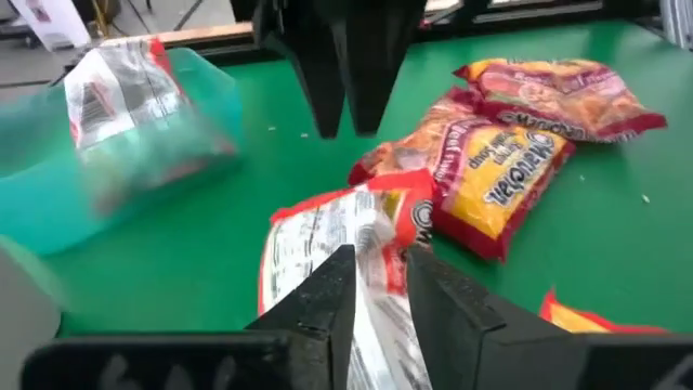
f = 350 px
depth of the spot at (617, 152): 273mm
viewer distance to the spot at (29, 62): 2846mm
the spot at (631, 314) depth (from camera): 181mm
the spot at (345, 242) vs the spot at (160, 245) nearer: the spot at (345, 242)
the spot at (488, 134) depth (from camera): 241mm
depth reading for the spot at (246, 48): 458mm
real distance the spot at (160, 245) to the spot at (29, 62): 3778mm
